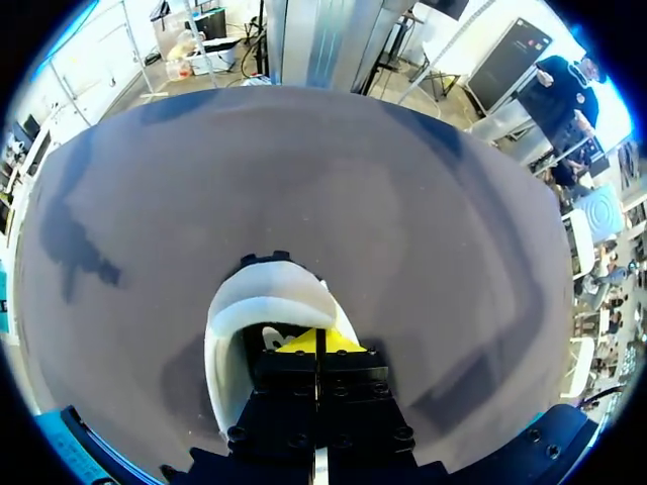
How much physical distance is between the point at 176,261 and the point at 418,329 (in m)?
0.249

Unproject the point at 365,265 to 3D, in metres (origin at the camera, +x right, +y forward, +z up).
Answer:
(0.041, 0.199, -0.017)

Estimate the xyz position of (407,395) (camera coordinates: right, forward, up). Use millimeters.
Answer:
(90, 171, -155)

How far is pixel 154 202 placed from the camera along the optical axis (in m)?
0.181

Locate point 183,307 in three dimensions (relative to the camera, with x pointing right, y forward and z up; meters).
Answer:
(-0.128, 0.163, -0.056)

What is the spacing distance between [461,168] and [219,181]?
1.093 feet

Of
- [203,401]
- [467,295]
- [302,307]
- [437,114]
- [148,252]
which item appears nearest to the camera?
[302,307]

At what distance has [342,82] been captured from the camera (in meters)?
0.500

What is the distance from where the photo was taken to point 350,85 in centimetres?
53.8

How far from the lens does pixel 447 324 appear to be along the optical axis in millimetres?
197

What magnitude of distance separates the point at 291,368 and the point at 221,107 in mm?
312

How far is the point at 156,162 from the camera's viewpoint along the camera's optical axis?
0.193 meters

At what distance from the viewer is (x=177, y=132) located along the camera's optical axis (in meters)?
0.207

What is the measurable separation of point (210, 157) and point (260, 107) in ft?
0.324

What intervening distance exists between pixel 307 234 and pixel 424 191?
0.505 feet

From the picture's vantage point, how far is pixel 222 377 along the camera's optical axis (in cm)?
8.6

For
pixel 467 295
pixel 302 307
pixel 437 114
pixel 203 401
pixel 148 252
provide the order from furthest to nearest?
pixel 437 114
pixel 467 295
pixel 148 252
pixel 203 401
pixel 302 307

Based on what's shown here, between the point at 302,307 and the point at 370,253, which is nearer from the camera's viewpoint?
the point at 302,307

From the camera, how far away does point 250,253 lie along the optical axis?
0.186 meters

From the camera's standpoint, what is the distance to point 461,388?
0.179m

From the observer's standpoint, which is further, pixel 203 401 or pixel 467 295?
pixel 467 295

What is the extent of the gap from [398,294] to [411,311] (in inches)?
0.94

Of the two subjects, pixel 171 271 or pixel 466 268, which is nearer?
pixel 171 271
